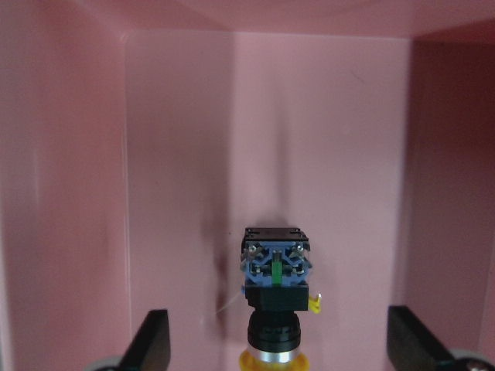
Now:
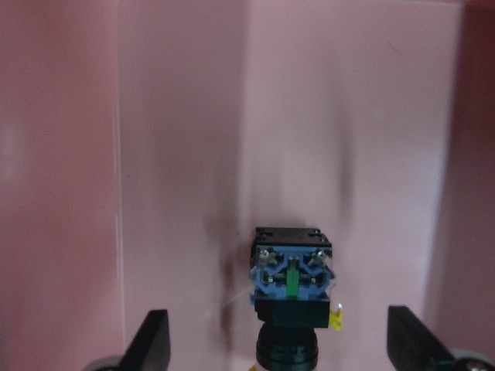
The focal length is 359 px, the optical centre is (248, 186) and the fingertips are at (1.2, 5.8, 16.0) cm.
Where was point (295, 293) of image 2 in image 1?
[278, 281]
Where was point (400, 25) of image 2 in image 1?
[360, 58]
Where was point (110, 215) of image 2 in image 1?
[119, 219]
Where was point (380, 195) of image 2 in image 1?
[349, 197]
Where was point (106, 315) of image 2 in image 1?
[115, 307]
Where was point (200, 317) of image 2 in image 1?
[198, 307]
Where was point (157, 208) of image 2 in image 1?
[159, 213]
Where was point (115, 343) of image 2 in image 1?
[122, 333]
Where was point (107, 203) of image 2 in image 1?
[117, 209]
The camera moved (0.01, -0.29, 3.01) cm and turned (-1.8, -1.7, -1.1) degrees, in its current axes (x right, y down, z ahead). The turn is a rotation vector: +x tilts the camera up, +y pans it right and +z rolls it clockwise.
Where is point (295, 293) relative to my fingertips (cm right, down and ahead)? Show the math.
In image 1: (278, 281)
Lens distortion: small
Corrected for the turn = (278, 281) rotated by (1.8, 1.7, 1.1) degrees = (287, 270)
Disparity in y = 270 - 293 = -23 px
Pixels from centre = 270 - 186 = 84 px
Depth = (focal length * move down - pixels from centre * move ahead) / disparity = (359 * (-0.29) - 84 * 3.01) / (-23) = (-104.11 - 252.84) / (-23) = -356.95 / (-23) = 15.5 cm
Right of the camera = (x - centre x) * depth / focal length = (295 - 248) * 15.5 / 359 = 2.0 cm
Down from the camera = (y - centre y) * depth / focal length = (293 - 186) * 15.5 / 359 = 4.6 cm
From the fingertips = (right, down, depth) - fingertips = (2.0, 4.6, 15.5) - (1.2, 5.8, 16.0) = (0.8, -1.2, -0.5) cm
Would closing now pinch that exact spot? maybe
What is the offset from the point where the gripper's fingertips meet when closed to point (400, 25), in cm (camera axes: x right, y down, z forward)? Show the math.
In image 1: (360, 58)
Lens distortion: small
Corrected for the turn = (360, 58) rotated by (1.8, 1.7, 1.1) degrees = (376, 46)
Disparity in x = 376 - 400 = -24 px
Pixels from centre = 376 - 248 = 128 px
Depth = (focal length * move right - pixels from centre * move ahead) / disparity = (359 * 0.01 - 128 * 3.01) / (-24) = (3.59 - 385.28) / (-24) = -381.69 / (-24) = 15.9 cm
Right of the camera = (x - centre x) * depth / focal length = (400 - 248) * 15.9 / 359 = 6.7 cm
Down from the camera = (y - centre y) * depth / focal length = (25 - 186) * 15.9 / 359 = -7.1 cm
From the fingertips = (right, down, depth) - fingertips = (6.7, -7.1, 15.9) - (1.2, 5.8, 16.0) = (5.5, -12.9, -0.1) cm
Would closing now pinch that exact spot? no
